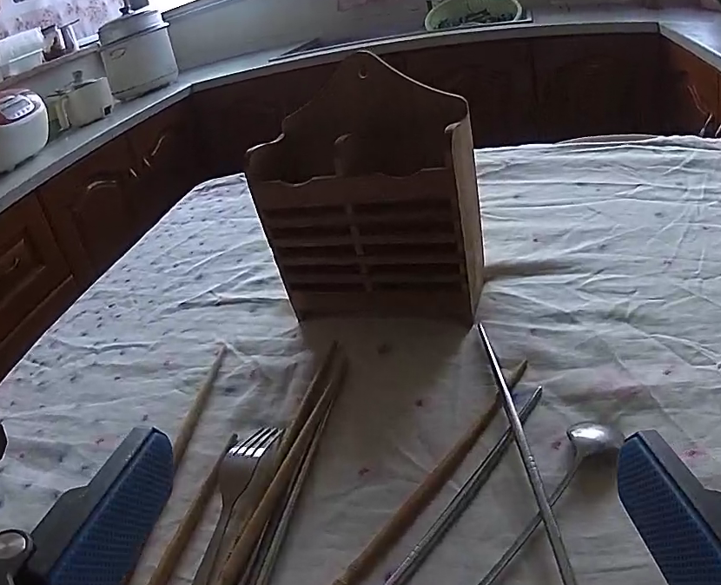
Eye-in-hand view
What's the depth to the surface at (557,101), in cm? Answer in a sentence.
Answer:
As far as I can tell, the surface at (557,101) is 132.1 centimeters from the camera.
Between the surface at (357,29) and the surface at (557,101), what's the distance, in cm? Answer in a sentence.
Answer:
A straight line from the surface at (357,29) to the surface at (557,101) would be 91.5 centimeters long.
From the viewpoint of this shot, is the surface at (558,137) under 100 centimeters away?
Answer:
Nope.
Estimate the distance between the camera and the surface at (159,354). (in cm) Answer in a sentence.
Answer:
The surface at (159,354) sits 41.9 centimeters from the camera.
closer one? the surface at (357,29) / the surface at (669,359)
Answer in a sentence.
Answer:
Weighing the surface at (357,29) against the surface at (669,359) for camera distance, the nearer is the surface at (669,359).
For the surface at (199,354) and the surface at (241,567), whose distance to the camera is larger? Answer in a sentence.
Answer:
When the surface at (199,354) and the surface at (241,567) are compared by camera distance, the farther is the surface at (199,354).
